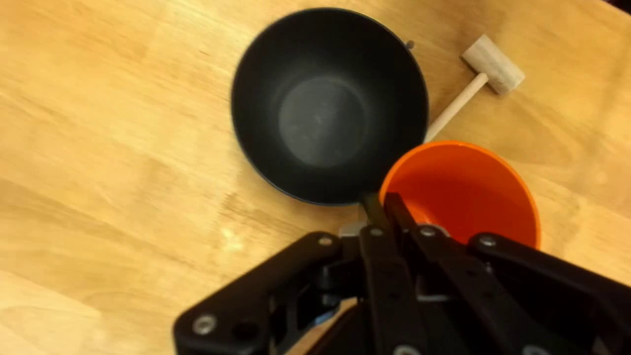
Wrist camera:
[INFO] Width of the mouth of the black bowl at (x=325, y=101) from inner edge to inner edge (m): 0.159 meters
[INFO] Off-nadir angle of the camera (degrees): 6 degrees
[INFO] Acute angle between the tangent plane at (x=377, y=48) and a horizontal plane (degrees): 65 degrees
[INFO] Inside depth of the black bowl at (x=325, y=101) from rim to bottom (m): 0.059 meters
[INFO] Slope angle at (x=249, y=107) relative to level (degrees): 62 degrees
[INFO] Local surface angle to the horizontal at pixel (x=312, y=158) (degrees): 3 degrees
